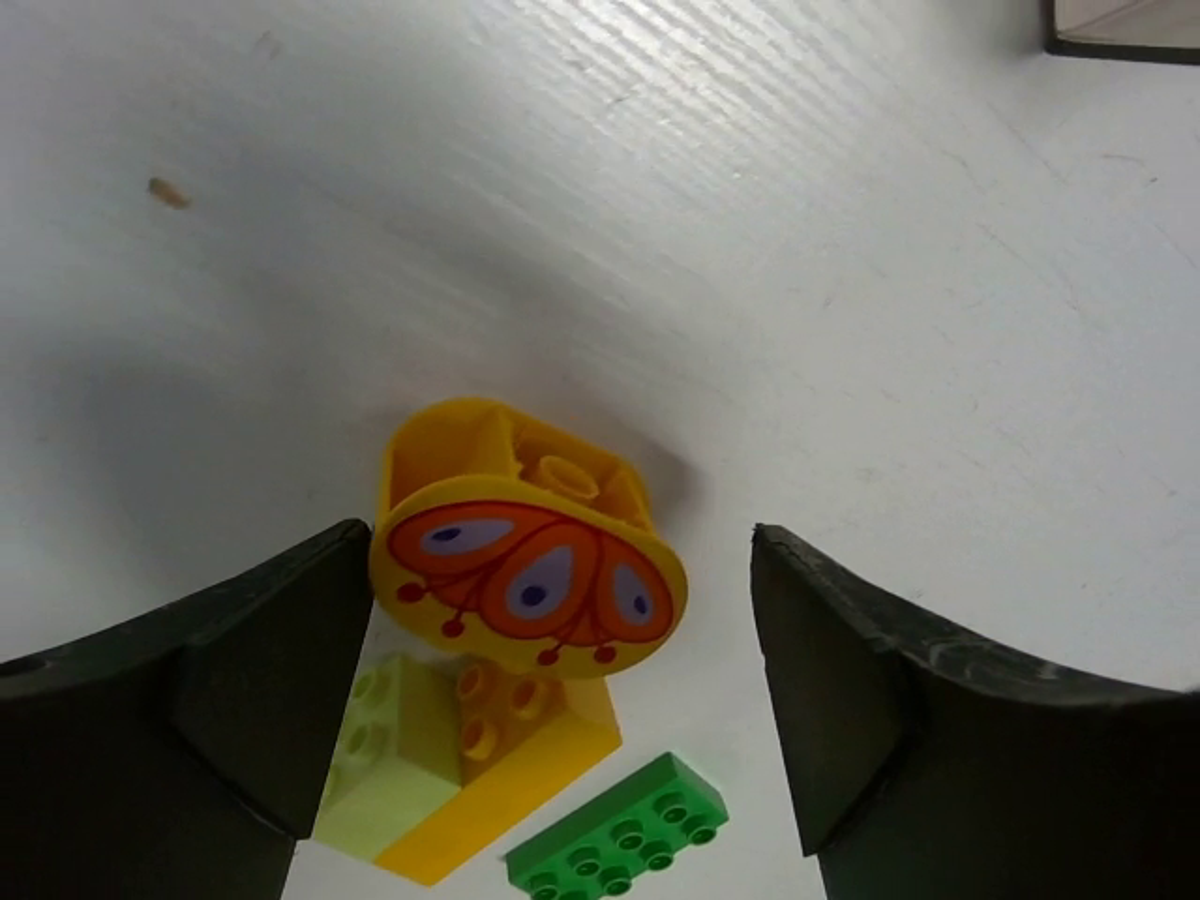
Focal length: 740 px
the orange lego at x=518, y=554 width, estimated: 6 centimetres
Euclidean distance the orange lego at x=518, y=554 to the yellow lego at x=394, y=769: 6 centimetres
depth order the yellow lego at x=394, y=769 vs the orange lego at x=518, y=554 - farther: the yellow lego
